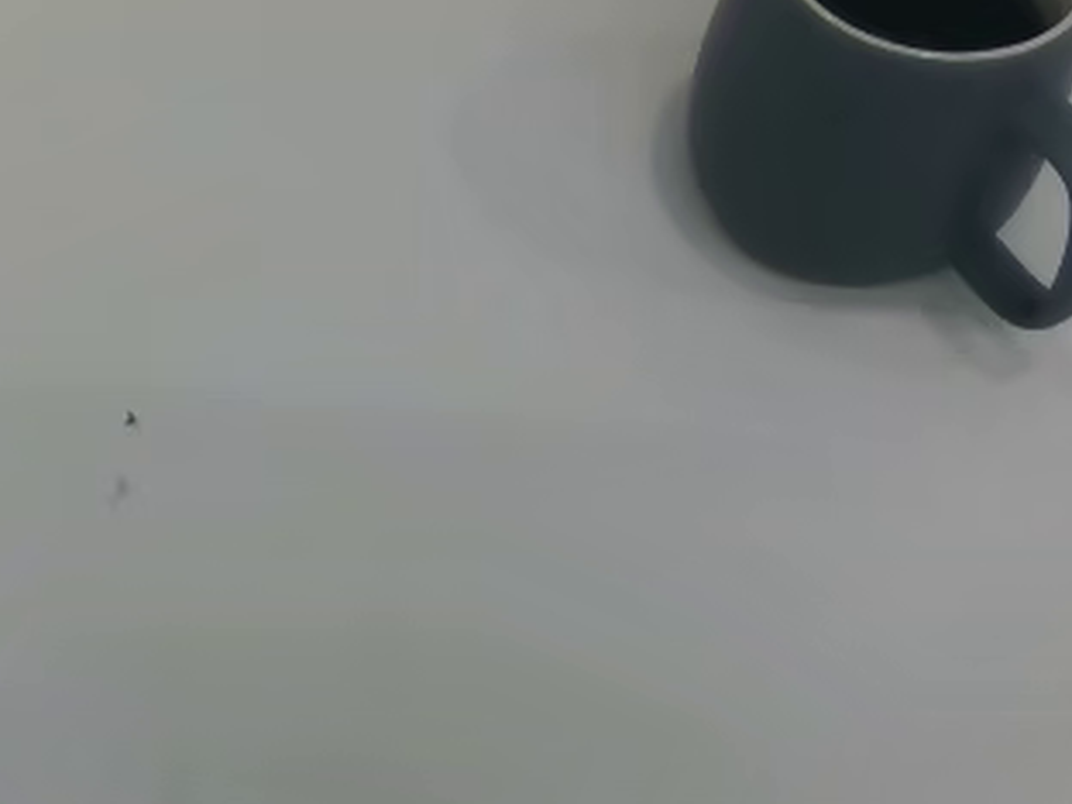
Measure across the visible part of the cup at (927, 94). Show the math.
Actual size ≈ 9.8 cm
Edges: (692, 94), (1066, 94)
Size in the image = 1066 - 692 = 374 px
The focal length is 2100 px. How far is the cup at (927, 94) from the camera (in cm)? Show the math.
Distance = focal length × actual size / size in the image = 2100 × 9.8 / 374 = 55.0 cm
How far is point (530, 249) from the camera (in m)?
0.575
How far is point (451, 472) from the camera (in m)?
0.543
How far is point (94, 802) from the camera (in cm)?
50.2
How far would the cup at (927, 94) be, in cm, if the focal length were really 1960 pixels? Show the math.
Distance = focal length × actual size / size in the image = 1960 × 9.8 / 374 = 51.4 cm
